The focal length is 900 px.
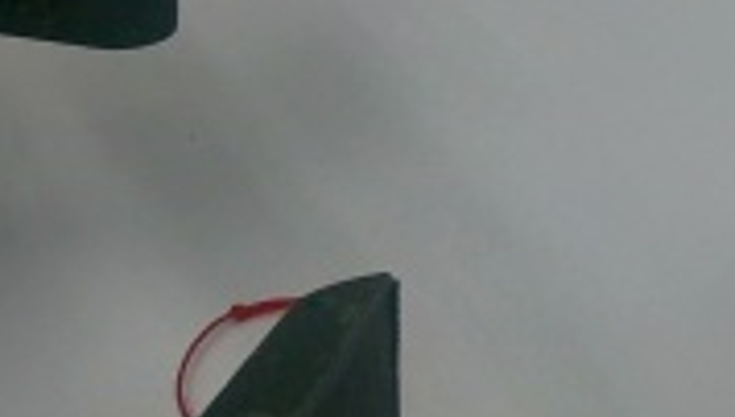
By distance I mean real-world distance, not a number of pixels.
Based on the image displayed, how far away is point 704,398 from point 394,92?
135 millimetres

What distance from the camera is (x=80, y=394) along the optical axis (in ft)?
0.800

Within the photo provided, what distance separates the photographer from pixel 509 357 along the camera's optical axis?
215 millimetres

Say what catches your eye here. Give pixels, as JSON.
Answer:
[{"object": "red rubber band", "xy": [216, 344]}]

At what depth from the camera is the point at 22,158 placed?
12.01 inches

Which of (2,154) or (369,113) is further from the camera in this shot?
(2,154)

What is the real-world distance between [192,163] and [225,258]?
3.9 centimetres

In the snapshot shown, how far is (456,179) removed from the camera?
25.3 centimetres

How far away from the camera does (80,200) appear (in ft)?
0.941

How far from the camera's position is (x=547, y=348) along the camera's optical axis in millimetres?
213

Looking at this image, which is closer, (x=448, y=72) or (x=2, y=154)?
(x=448, y=72)

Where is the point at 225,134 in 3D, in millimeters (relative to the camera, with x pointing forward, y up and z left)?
(288, 22, 41)

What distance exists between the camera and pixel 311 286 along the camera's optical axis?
24.5cm

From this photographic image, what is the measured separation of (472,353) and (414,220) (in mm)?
45

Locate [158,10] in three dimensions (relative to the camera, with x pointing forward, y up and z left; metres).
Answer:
(0.164, 0.033, 0.033)

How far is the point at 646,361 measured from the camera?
203mm

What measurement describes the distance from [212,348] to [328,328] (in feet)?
0.522

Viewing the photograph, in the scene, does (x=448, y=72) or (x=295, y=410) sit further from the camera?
(x=448, y=72)
